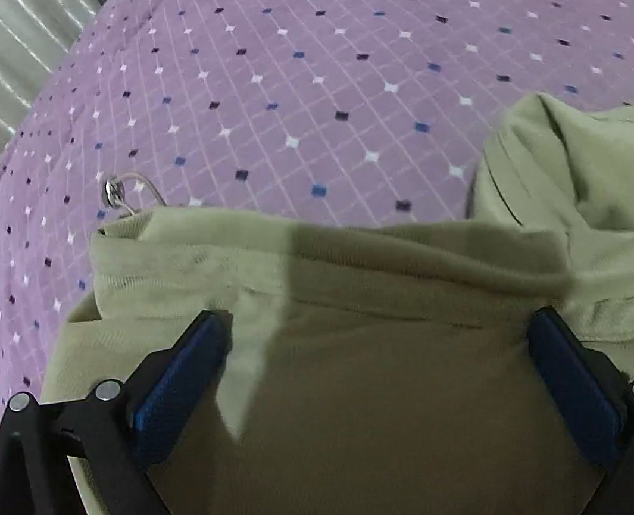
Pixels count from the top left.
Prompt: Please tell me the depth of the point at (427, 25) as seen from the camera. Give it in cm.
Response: About 28.9 centimetres.

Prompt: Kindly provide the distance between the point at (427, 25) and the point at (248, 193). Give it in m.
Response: Somewhere around 0.232 metres.

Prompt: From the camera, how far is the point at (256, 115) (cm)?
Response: Estimated at 30.7 centimetres.

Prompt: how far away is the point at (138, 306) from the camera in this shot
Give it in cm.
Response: Its depth is about 15.5 centimetres.

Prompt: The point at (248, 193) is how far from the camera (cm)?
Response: 28.7 centimetres or so.

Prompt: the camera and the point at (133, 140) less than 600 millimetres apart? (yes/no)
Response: Yes.

